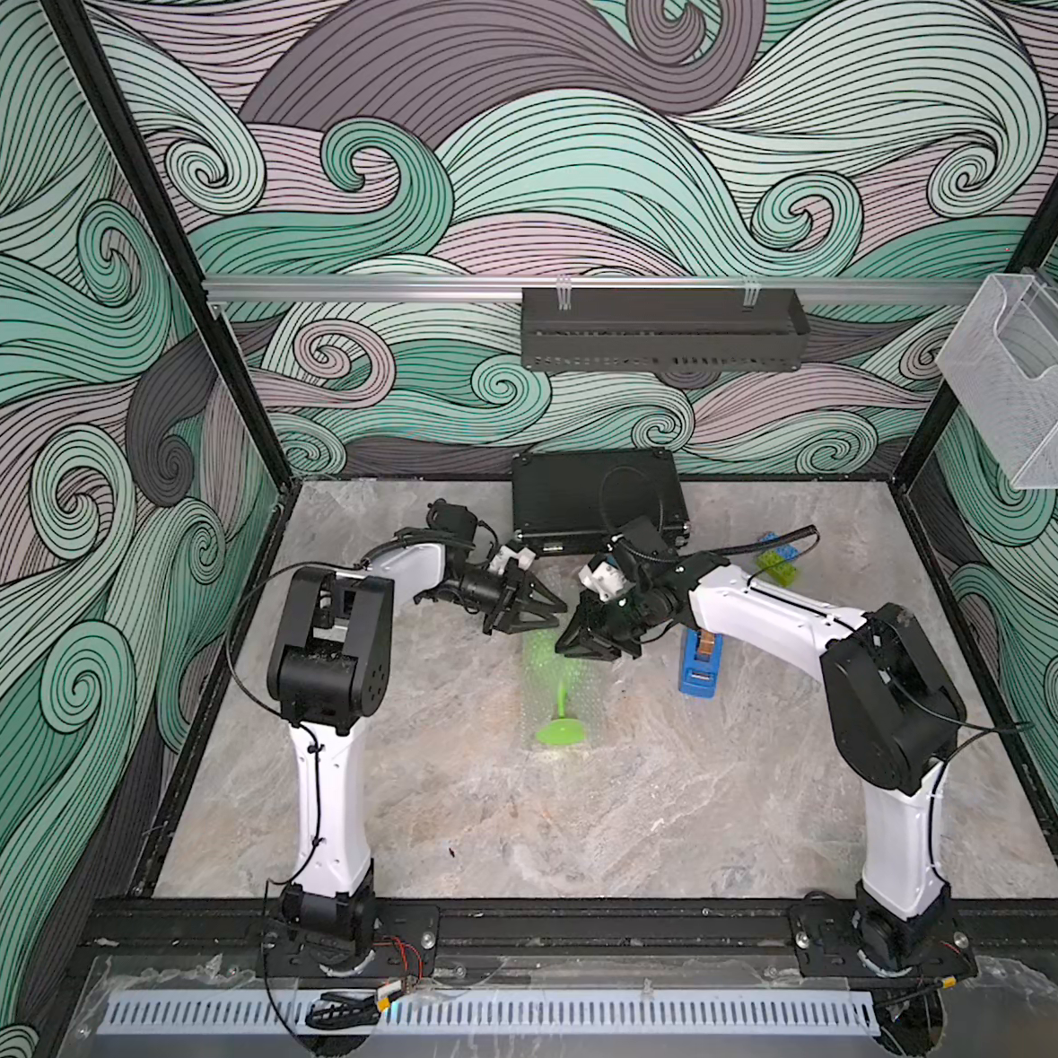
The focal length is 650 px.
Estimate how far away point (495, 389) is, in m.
1.145
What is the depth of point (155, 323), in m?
0.901
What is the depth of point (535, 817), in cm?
84.3
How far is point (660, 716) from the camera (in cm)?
93.5
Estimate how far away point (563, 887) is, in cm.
79.2
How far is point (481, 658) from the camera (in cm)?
99.4
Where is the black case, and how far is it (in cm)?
(601, 497), 79.8 cm
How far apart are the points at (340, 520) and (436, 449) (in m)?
0.219
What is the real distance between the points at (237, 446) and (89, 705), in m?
0.495
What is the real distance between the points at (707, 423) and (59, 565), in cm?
97.9
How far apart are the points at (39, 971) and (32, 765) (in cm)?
22.0
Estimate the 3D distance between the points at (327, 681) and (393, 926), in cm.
37.0
